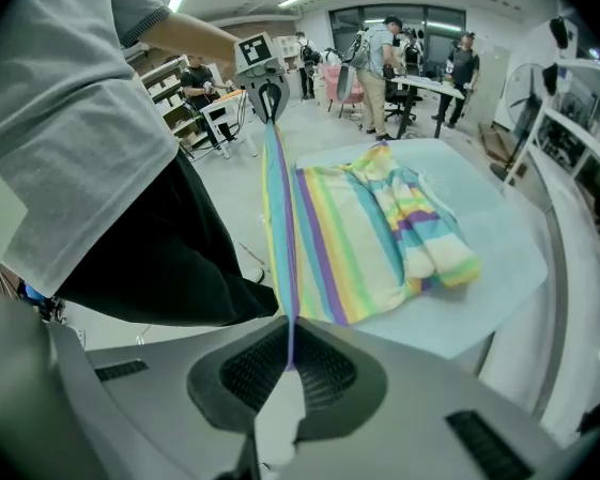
Pixel [348, 223] is how far from the camera?
About 34.7 cm
Are the camera and pixel [367, 118] separated by more than 400 cm? Return a boolean.
False
what is distance of pixel [391, 243] to the camera
About 30.1 cm
camera to pixel [374, 292] distance pls
About 25.9 cm
need distance pixel [374, 292] to pixel [367, 118]
About 230.0 cm
Along the optical axis, what's the offset from pixel [312, 231] to pixel [353, 175]?
About 7.1 cm
What's the distance between pixel [391, 243] and pixel [353, 175]?
About 22.9 cm
Tell me the distance from the camera to pixel [302, 140].
About 211.1 cm
